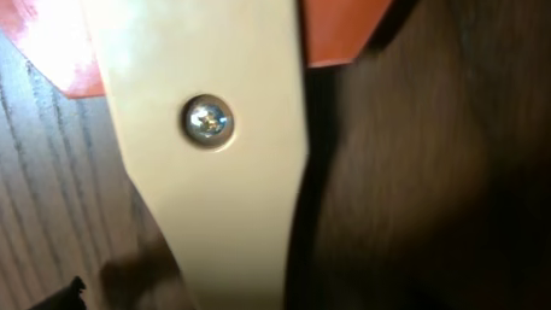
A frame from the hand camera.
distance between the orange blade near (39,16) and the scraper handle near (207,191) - 4.0 cm
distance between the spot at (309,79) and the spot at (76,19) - 4.4 cm
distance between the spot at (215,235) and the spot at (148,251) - 3.0 cm
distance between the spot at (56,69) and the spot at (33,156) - 3.3 cm
